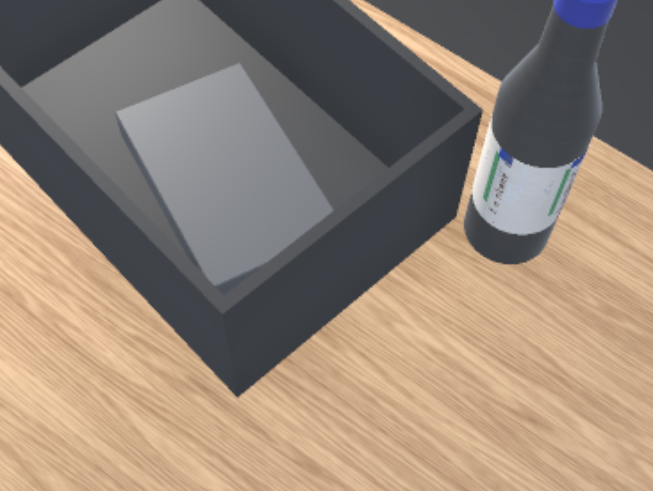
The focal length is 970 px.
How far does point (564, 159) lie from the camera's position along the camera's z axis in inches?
22.03

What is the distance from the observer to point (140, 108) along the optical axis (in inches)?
27.02

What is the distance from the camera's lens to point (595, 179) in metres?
0.700

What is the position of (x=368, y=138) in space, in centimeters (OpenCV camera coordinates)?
(3.0, -7.6, 69.5)

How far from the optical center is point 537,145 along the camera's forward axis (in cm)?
54.8

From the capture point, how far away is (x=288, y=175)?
25.99 inches

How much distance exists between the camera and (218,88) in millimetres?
696

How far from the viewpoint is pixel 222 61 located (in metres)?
0.744

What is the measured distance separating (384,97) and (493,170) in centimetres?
9.6

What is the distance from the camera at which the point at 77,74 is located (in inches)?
28.97

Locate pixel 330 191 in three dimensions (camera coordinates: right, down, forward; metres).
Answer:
(0.003, -0.038, 0.687)

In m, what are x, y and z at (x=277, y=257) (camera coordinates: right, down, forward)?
(-0.026, 0.007, 0.526)

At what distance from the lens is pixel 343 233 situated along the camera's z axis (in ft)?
1.810
